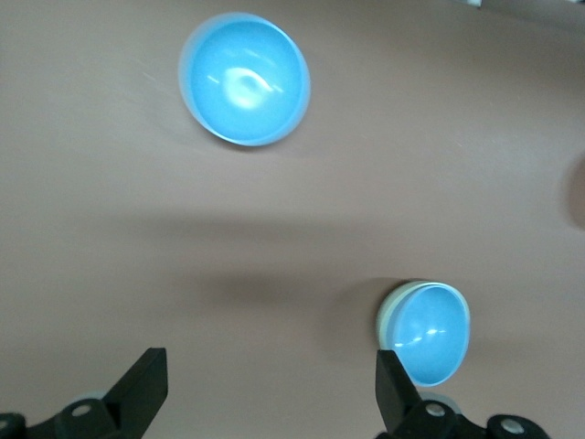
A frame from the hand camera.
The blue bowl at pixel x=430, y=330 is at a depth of 0.511 meters.
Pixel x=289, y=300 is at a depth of 0.495 meters.
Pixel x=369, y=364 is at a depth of 0.541 meters.
